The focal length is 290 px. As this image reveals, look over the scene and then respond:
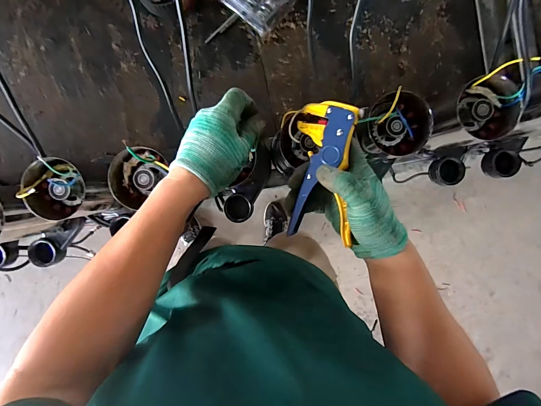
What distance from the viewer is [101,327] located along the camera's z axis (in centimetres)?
29.0

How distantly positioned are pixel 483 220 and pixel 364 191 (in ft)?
4.604

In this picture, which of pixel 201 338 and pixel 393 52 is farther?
pixel 393 52

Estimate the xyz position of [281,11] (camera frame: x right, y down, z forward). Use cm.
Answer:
(2.2, -37.2, 57.0)

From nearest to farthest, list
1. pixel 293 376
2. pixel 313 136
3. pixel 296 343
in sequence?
pixel 293 376
pixel 296 343
pixel 313 136

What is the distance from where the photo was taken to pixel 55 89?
59.4 cm

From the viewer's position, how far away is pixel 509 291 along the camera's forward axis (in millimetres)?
1383

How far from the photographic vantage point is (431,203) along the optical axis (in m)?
1.352

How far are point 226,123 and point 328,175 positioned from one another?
12.7 cm

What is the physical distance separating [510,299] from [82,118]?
1.807 m

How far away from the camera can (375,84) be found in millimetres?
581

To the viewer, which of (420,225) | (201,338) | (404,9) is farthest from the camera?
(420,225)

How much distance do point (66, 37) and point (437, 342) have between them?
808 mm

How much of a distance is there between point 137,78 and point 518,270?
174.6cm

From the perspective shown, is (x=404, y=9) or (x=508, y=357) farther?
(x=508, y=357)

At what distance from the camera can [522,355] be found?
1.401 m

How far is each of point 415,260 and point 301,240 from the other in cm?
32.3

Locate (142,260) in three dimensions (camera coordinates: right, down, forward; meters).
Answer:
(-0.135, 0.060, 0.309)

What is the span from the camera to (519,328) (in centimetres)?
139.8

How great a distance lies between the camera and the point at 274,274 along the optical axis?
16.19 inches

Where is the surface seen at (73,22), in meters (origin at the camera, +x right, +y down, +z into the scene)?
(-0.388, -0.355, 0.580)

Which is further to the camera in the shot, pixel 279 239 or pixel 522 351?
pixel 522 351

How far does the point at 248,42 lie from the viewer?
1.904ft
